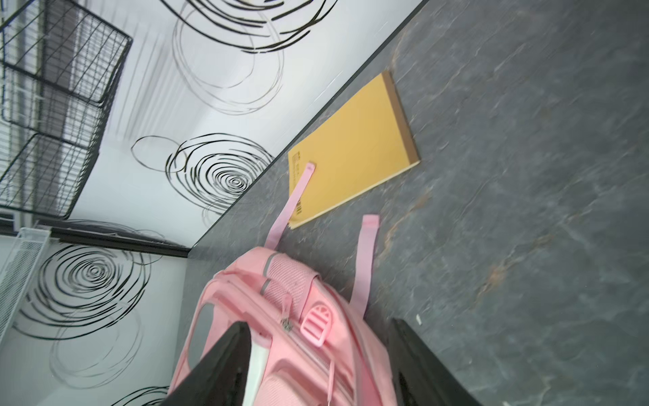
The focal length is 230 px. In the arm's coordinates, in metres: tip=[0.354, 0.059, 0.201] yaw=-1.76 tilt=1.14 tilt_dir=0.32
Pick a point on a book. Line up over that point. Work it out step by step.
Book: at (361, 148)
Spot straight below the gripper: (460, 323)
Gap right in the picture ≈ -0.081 m
Gap up in the picture ≈ 0.232 m
Picture right, in the arm's axes = (cos(yaw), sin(yaw)) = (cos(-1.76), sin(-1.76)) = (-0.188, -0.982)
Picture up, in the arm's axes = (-sin(yaw), cos(yaw)) = (0.982, -0.188)
Move = gap right × picture right + gap up × picture up = -0.081 × (-0.188, -0.982) + 0.232 × (0.982, -0.188) = (0.243, 0.036) m
Target = tip + move = (0.354, 0.059) + (0.243, 0.036) = (0.597, 0.095) m
Length of the move = √(0.243² + 0.036²) = 0.246 m
Already lined up (within 0.02 m)? 0.246 ≥ 0.02, so no
